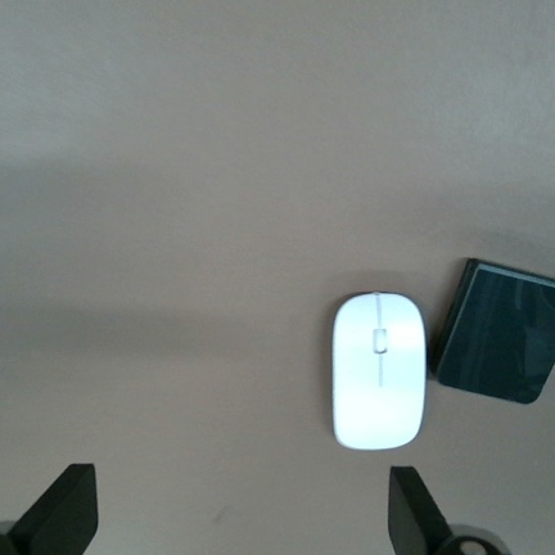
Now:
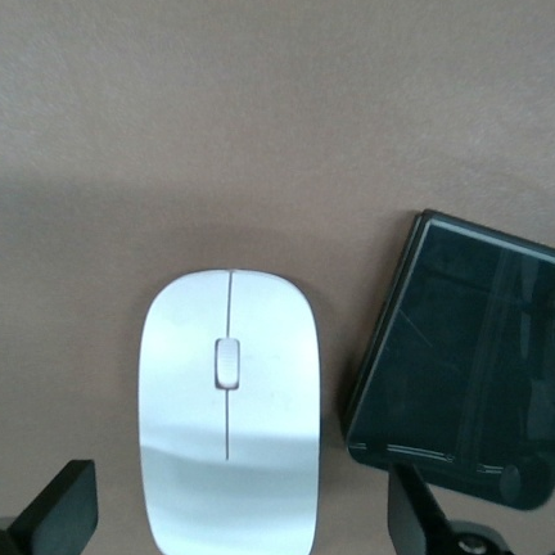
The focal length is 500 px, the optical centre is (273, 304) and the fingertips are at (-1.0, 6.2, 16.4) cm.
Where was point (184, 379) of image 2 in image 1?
[358, 349]
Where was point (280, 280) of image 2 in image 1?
[402, 297]
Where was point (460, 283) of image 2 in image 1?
[492, 295]
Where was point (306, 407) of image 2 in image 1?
[418, 361]
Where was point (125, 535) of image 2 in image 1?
[311, 433]
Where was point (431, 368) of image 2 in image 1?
[478, 336]
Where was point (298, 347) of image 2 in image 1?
[414, 330]
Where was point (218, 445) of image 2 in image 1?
[375, 379]
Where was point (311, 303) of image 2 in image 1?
[418, 308]
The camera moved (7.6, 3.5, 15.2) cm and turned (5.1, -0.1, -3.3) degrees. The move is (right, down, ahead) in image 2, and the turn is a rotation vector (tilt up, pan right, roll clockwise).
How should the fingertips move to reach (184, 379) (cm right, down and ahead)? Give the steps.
Same point in image 1: (358, 349)
Lens distortion: small
With the camera's turn undone = (358, 349) rotated by (-5.1, 0.1, 3.3) degrees = (356, 399)
Shift in x = 356 - 184 = 172 px
Pixels from centre = 356 - 273 = 83 px
Depth = (focal length * move right - pixels from centre * move ahead) / shift = (500 * 7.6 - 83 * 15.2) / 172 = (3800 - 1261.6) / 172 = 2538.4 / 172 = 14.8 cm
Right of the camera = (x - centre x) * depth / focal length = (184 - 273) * 14.8 / 500 = -2.6 cm
Down from the camera = (y - centre y) * depth / focal length = (379 - 304) * 14.8 / 500 = 2.2 cm
From the fingertips = (right, down, depth) - fingertips = (-2.6, 2.2, 14.8) - (-1.0, 6.2, 16.4) = (-1.6, -4.0, -1.6) cm
Between the fingers? no
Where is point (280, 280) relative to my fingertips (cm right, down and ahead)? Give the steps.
Same point in image 1: (402, 297)
Lens distortion: small
With the camera's turn undone = (402, 297) rotated by (-5.1, 0.1, 3.3) degrees = (402, 349)
Shift in x = 402 - 280 = 122 px
Pixels from centre = 402 - 273 = 129 px
Depth = (focal length * move right - pixels from centre * move ahead) / shift = (500 * 7.6 - 129 * 15.2) / 122 = (3800 - 1960.8) / 122 = 1839.2 / 122 = 15.1 cm
Right of the camera = (x - centre x) * depth / focal length = (280 - 273) * 15.1 / 500 = 0.2 cm
Down from the camera = (y - centre y) * depth / focal length = (280 - 304) * 15.1 / 500 = -0.7 cm
From the fingertips = (right, down, depth) - fingertips = (0.2, -0.7, 15.1) - (-1.0, 6.2, 16.4) = (1.2, -6.9, -1.3) cm
Between the fingers? no
